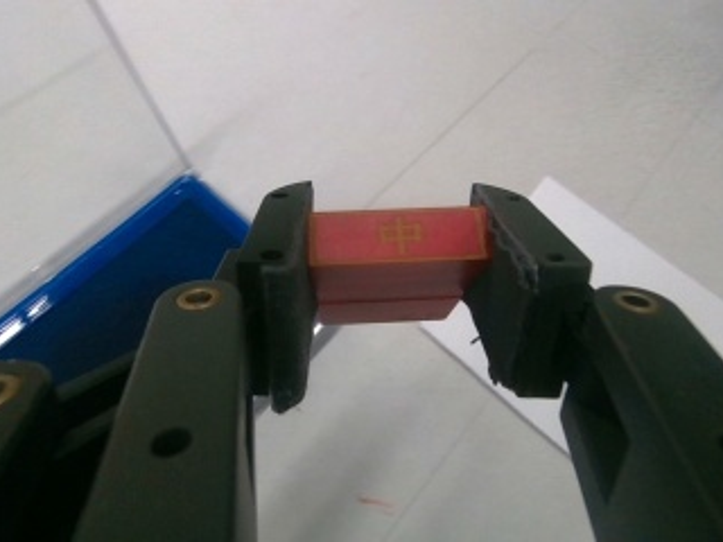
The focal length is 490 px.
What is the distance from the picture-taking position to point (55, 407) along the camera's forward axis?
6.3 centimetres

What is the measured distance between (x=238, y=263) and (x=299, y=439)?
11.7 centimetres

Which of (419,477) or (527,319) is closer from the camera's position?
(527,319)

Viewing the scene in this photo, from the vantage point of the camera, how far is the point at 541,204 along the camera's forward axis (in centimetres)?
23.3

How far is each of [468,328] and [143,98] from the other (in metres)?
0.187

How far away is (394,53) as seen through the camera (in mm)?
264

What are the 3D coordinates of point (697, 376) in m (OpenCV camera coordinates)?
(0.043, 0.013, 0.063)

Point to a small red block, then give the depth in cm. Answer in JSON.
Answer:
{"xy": [394, 258], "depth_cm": 9.7}

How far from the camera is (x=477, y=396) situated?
192mm

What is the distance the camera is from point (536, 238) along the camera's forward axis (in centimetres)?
8.9

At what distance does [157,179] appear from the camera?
0.713ft

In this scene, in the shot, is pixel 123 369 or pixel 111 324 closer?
pixel 123 369

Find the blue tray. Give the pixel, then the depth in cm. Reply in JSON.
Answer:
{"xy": [120, 276], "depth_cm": 18.3}

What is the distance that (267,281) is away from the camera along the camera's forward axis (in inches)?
3.14

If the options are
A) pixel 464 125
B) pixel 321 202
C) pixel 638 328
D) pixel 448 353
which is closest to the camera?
pixel 638 328

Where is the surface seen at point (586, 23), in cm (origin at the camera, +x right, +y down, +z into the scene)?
(13.4, -14.7, 29.1)

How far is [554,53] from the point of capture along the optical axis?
0.277 meters

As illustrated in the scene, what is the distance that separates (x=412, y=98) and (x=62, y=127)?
0.168m

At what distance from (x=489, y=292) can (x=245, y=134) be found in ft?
0.558
